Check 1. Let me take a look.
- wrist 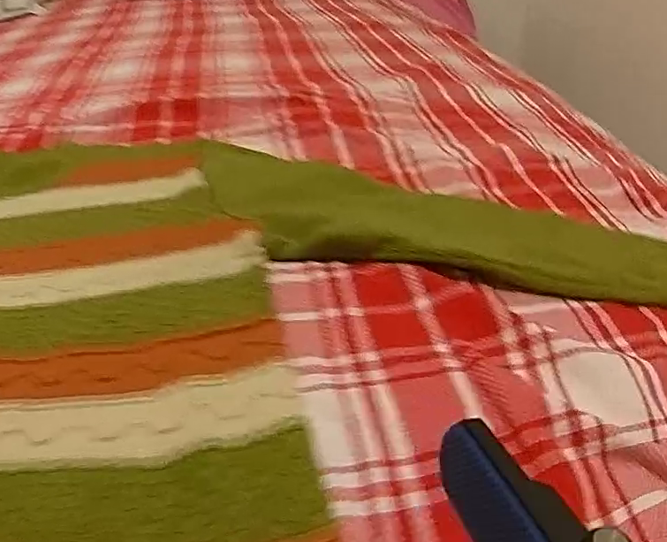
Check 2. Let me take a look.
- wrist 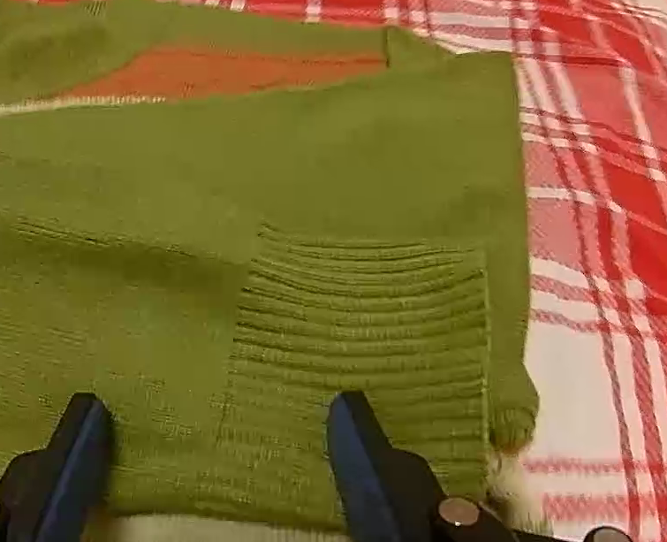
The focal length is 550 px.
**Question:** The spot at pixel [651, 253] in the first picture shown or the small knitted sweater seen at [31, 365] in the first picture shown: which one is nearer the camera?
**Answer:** The small knitted sweater seen at [31, 365] in the first picture shown.

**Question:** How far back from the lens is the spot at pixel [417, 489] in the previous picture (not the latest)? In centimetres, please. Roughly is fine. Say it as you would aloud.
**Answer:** Twenty-two centimetres.

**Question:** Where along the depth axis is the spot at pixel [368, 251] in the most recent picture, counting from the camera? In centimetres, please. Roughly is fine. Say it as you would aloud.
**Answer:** Fourteen centimetres.

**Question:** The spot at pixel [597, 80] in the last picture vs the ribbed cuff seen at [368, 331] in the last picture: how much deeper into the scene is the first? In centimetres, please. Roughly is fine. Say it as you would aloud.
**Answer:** Twelve centimetres.

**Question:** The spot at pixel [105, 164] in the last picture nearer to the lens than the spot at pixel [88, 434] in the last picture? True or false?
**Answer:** False.

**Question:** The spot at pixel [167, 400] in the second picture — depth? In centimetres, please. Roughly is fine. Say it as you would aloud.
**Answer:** Eleven centimetres.

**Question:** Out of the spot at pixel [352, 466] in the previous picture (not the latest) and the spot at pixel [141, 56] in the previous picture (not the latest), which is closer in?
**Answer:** The spot at pixel [352, 466] in the previous picture (not the latest).

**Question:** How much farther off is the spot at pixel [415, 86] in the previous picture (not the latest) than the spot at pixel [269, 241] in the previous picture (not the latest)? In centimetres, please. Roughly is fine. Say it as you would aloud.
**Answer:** Thirty-two centimetres.

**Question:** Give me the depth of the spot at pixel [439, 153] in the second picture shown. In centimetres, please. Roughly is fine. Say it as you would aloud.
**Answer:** Seventeen centimetres.

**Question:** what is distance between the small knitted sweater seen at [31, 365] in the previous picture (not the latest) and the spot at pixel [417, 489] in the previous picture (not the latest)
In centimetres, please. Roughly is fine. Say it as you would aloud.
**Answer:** Twenty centimetres.

